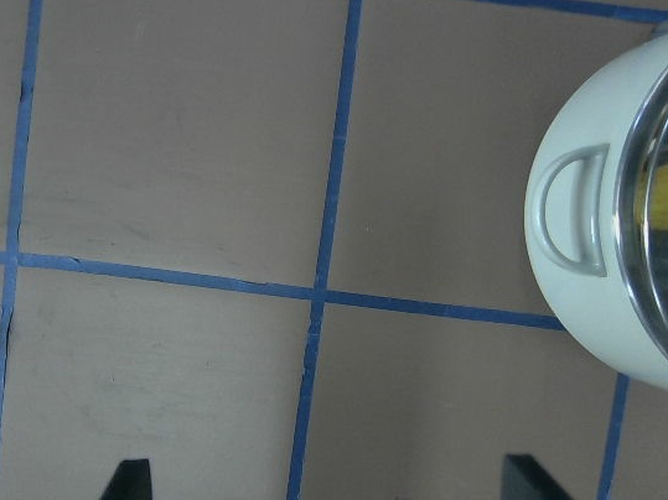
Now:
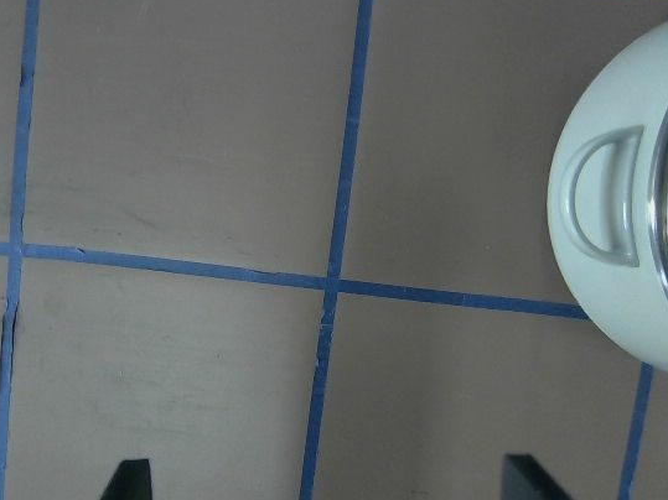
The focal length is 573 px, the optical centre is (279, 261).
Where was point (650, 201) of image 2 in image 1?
[614, 215]
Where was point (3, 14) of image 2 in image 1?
[4, 32]
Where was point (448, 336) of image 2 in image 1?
[430, 345]
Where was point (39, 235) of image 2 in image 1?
[35, 245]
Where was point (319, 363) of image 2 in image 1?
[305, 371]
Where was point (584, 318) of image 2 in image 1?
[561, 329]
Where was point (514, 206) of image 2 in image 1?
[494, 220]
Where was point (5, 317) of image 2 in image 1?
[0, 324]
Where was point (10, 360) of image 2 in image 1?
[4, 367]
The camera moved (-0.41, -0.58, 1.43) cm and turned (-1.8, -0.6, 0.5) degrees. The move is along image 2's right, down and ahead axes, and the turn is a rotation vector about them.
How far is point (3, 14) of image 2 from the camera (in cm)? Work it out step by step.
Same point in image 1: (4, 32)
Lens distortion: small
With the camera's turn undone = (4, 32) rotated by (1.8, 0.6, -0.5) degrees = (6, 14)
Parallax in x = 6 - 3 = 3 px, too small to triangulate
Depth: about 41.5 cm
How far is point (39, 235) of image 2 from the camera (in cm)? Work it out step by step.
Same point in image 1: (35, 245)
Lens distortion: small
With the camera's turn undone = (35, 245) rotated by (1.8, 0.6, -0.5) degrees = (42, 229)
Parallax in y = 229 - 235 = -6 px, too small to triangulate
Depth: about 42.9 cm
